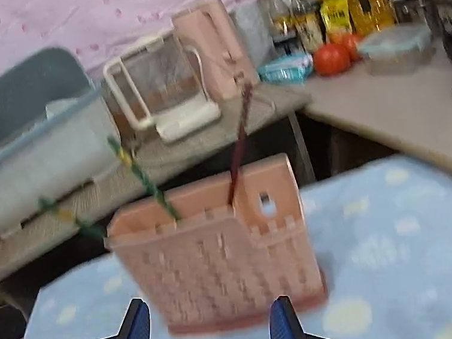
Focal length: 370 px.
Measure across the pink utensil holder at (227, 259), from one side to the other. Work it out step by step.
True size ≈ 15.7 cm
Edge pixels: (192, 184), (237, 328)
Size in pixels = sqrt((237 - 192)^2 + (328 - 184)^2) = 151 px
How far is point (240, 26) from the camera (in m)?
0.985
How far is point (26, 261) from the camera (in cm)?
64.8
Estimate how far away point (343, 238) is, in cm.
42.6
